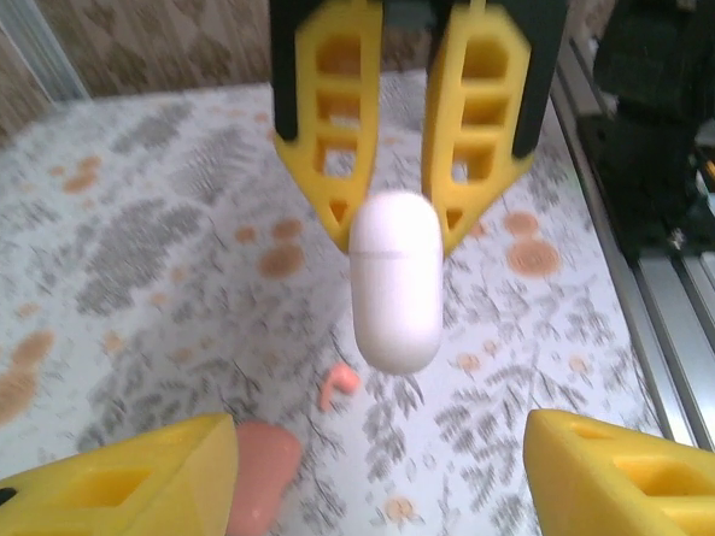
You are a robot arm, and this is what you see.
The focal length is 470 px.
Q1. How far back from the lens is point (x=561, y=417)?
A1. Looks like 8.1 centimeters.

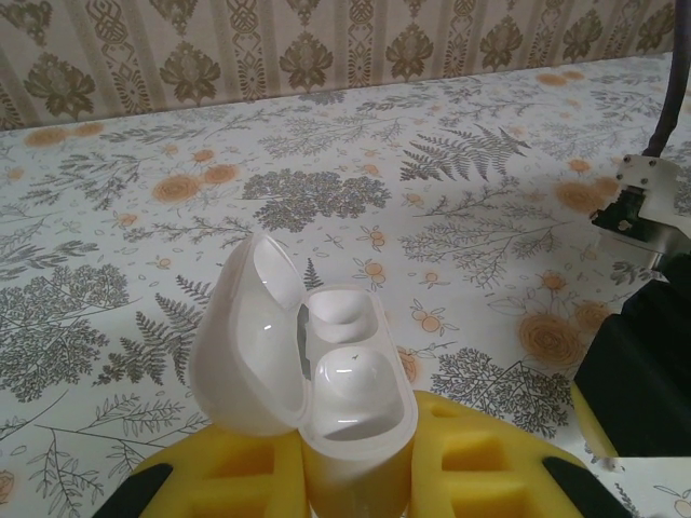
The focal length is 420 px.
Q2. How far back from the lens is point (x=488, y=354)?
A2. Looks like 26.7 centimeters.

